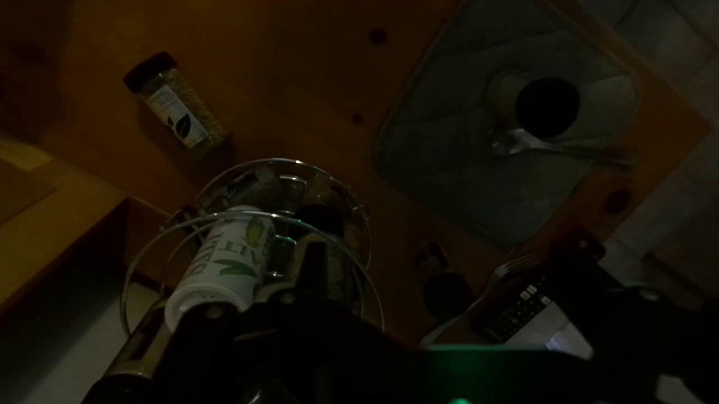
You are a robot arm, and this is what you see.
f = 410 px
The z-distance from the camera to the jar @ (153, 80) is 34.4 centimeters.
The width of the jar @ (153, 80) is 3.8 centimeters.
